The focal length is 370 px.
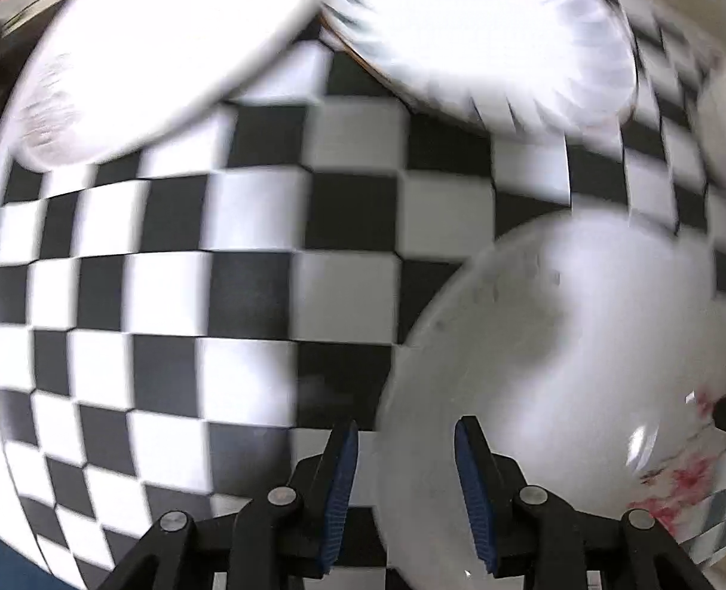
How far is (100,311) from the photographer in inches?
7.31

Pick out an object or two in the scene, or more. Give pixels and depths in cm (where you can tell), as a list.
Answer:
- plain white plate (161, 49)
- blue-striped plate (491, 38): 20.4 cm

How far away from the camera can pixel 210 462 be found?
0.180m

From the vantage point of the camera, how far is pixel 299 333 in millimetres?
188

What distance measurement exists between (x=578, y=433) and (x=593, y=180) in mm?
161

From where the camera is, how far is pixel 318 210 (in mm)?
193

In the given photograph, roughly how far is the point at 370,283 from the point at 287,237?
51 mm

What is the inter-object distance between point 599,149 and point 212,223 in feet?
0.825

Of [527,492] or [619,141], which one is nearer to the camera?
[527,492]

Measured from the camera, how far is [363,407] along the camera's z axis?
184mm

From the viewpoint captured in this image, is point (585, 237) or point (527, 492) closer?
point (527, 492)

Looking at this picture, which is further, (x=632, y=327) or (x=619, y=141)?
(x=619, y=141)

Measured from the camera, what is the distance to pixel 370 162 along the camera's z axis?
7.70 inches

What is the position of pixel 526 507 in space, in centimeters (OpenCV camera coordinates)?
(3.4, 4.5, 6.2)

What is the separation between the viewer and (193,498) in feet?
0.583

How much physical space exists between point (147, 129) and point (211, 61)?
63 millimetres

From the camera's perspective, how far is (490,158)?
0.196 meters

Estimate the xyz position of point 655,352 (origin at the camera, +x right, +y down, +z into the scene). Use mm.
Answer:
(180, 32, 171)
